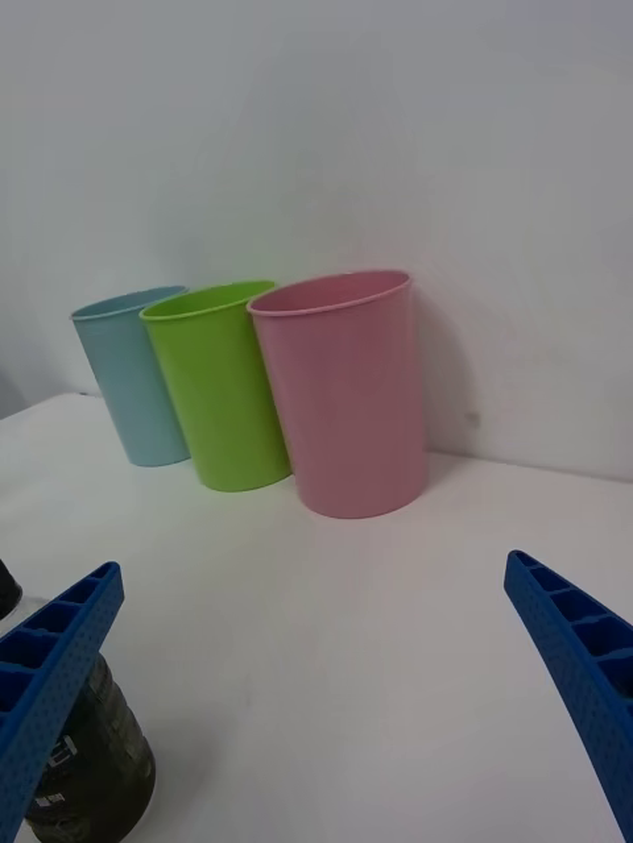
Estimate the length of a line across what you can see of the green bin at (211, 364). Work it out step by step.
Real span: about 26.5 cm
Edges: (205, 289), (237, 491)
Span in pixels = sqrt((237 - 205)^2 + (491 - 289)^2) = 205 px
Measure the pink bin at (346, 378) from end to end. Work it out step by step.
Real span: about 26.5 cm
Edges: (327, 277), (361, 516)
Span in pixels = sqrt((361 - 327)^2 + (516 - 277)^2) = 241 px
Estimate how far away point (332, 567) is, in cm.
47.2
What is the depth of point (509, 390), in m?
0.540
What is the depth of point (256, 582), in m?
0.471
